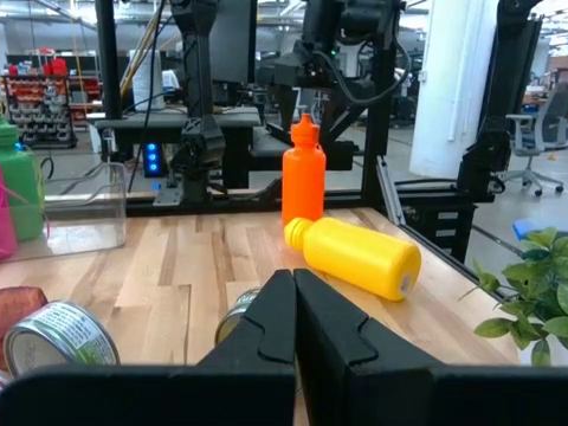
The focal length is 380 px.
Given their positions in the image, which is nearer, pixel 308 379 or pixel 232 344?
pixel 232 344

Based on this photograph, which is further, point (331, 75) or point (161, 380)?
point (331, 75)

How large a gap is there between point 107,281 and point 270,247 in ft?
0.799

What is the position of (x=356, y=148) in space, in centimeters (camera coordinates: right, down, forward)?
(19.5, -17.5, 105.6)

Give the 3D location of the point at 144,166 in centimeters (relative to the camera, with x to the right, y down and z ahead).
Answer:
(-35.6, -11.9, 95.7)

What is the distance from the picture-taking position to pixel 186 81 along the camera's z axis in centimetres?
67.5

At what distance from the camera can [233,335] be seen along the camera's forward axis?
67mm

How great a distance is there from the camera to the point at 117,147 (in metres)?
0.961

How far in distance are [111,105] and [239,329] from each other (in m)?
0.962

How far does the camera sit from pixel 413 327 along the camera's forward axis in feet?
1.362

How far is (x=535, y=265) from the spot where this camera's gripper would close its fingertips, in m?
0.288

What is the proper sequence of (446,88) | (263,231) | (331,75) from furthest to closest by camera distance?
1. (446,88)
2. (263,231)
3. (331,75)

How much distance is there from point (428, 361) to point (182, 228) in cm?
64.8

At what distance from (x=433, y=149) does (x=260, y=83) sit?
136.39 inches

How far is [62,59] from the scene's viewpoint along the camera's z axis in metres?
3.783

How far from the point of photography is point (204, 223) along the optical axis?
2.314 feet

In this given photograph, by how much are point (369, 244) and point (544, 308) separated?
7.20 inches

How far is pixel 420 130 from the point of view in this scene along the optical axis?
375.6 centimetres

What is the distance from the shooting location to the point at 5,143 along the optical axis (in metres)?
0.549

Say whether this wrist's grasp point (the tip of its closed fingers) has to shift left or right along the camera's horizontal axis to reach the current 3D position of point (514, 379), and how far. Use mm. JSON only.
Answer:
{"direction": "right", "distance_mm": 19}

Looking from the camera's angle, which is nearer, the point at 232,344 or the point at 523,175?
the point at 232,344

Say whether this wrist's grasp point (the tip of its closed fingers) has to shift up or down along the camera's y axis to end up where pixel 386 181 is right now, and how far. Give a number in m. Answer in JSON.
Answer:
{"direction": "up", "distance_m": 0.083}

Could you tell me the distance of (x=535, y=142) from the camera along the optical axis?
3272 millimetres

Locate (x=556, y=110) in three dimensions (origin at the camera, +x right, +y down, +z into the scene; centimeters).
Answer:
(229.9, -86.5, 337.7)

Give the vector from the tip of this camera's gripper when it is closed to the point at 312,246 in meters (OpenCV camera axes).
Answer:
(0.034, 0.024, 0.392)

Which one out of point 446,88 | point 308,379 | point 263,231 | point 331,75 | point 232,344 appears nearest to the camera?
point 232,344

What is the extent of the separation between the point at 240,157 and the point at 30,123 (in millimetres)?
3781
